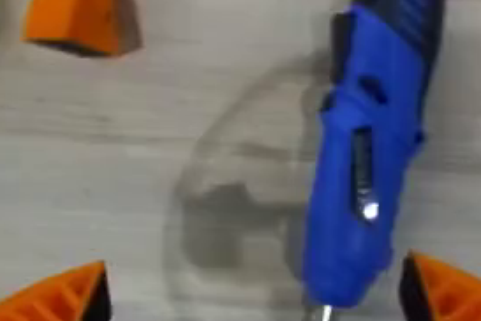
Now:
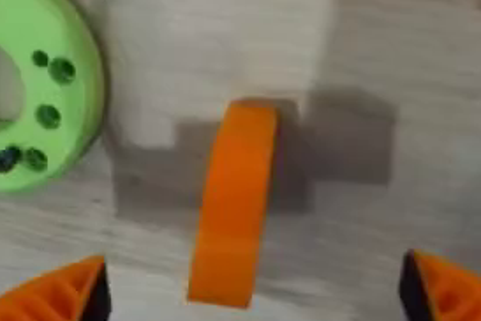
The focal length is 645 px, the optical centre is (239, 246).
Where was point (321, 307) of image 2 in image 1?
[176, 149]
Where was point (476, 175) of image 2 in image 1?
[266, 16]
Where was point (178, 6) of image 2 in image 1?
out of view
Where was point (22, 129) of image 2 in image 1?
out of view
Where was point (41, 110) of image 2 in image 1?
out of view
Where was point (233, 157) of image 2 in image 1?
out of view
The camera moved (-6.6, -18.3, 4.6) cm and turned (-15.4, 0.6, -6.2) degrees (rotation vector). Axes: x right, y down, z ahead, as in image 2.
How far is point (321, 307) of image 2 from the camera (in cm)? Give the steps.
Match in image 1: (176, 149)
Lens distortion: small
Without the rotation = (176, 149) rotated by (15.4, -0.6, 6.2) degrees = (185, -48)
Disparity in y = -48 - 307 = -355 px
Pixels from centre = -48 - 246 = -294 px
Depth = (focal length * move down - pixels from centre * move ahead) / disparity = (645 * (-18.3) - (-294) * 4.6) / (-355) = (-11803.5 - (-1352.4)) / (-355) = -10451.1 / (-355) = 29.4 cm
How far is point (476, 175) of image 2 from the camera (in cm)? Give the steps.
Match in image 1: (266, 16)
Lens distortion: small
Without the rotation = (266, 16) rotated by (15.4, -0.6, 6.2) degrees = (301, -201)
Disparity in y = -201 - 175 = -376 px
Pixels from centre = -201 - 246 = -447 px
Depth = (focal length * move down - pixels from centre * move ahead) / disparity = (645 * (-18.3) - (-447) * 4.6) / (-376) = (-11803.5 - (-2056.2)) / (-376) = -9747.3 / (-376) = 25.9 cm
